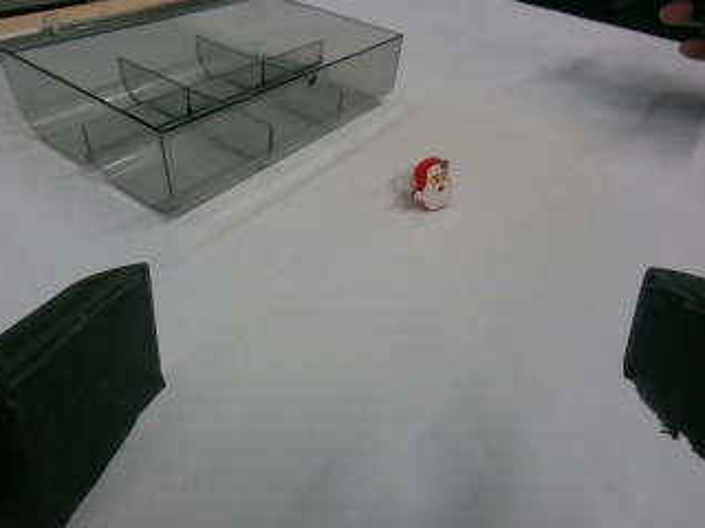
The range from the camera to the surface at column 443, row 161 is 9 in.
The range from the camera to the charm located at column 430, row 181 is 9 in.
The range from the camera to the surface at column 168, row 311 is 7 in.
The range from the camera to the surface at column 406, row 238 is 9 in.
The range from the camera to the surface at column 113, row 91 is 11 in.
